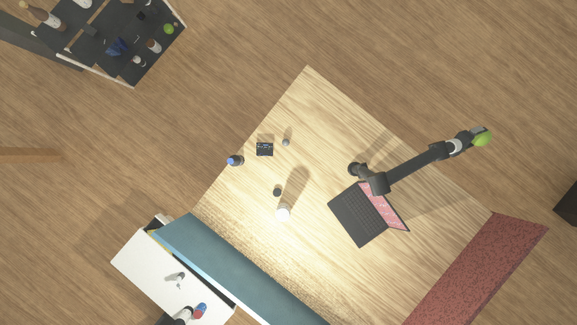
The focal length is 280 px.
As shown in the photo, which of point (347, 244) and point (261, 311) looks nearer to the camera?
point (261, 311)

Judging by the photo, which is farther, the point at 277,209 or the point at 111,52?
the point at 111,52

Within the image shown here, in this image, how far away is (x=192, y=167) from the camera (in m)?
2.35

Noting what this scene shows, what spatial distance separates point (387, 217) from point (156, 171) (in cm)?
187.2

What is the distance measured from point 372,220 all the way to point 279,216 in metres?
0.53

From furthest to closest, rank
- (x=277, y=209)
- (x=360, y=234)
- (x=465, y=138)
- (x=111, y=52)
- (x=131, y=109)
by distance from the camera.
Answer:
(x=131, y=109) > (x=111, y=52) > (x=360, y=234) > (x=277, y=209) > (x=465, y=138)

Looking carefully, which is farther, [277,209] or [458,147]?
[277,209]

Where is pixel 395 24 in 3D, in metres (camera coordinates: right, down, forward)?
(0.882, -1.143, 2.311)

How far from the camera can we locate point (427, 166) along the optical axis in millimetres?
1544

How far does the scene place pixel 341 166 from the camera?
5.084 feet

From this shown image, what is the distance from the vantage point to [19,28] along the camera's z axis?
6.214 ft

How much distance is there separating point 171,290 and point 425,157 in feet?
5.99

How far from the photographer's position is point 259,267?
1.62 metres

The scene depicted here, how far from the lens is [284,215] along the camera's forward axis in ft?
4.64

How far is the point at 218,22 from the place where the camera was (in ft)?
7.63

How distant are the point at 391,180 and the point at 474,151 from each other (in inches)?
73.77

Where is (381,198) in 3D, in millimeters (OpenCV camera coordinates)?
(462, 177, 1386)

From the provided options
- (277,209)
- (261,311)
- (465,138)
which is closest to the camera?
(465,138)

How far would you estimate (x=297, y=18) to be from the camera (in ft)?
7.61

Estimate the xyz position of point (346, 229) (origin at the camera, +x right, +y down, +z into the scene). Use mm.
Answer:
(322, 372, 1544)

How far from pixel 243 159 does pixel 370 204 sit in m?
0.74

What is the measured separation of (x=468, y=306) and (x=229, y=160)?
1297 mm

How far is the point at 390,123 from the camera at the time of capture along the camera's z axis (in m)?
2.33
